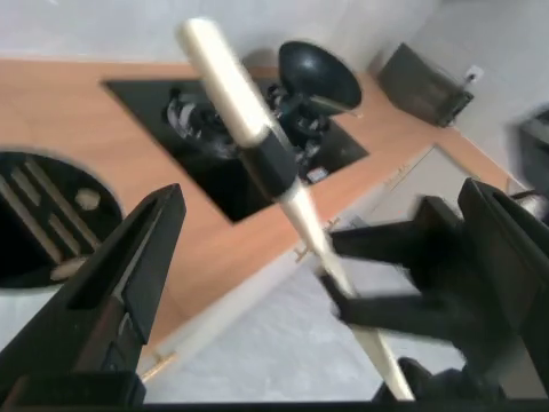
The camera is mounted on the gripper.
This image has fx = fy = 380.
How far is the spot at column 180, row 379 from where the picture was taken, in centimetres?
124.4 centimetres
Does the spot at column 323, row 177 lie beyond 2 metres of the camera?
No
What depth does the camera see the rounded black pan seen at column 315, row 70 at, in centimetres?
120.4 centimetres
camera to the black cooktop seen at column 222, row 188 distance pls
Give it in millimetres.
734 millimetres
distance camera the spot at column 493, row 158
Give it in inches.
71.3 inches
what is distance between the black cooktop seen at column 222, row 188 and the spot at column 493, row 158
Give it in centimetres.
163.4 centimetres
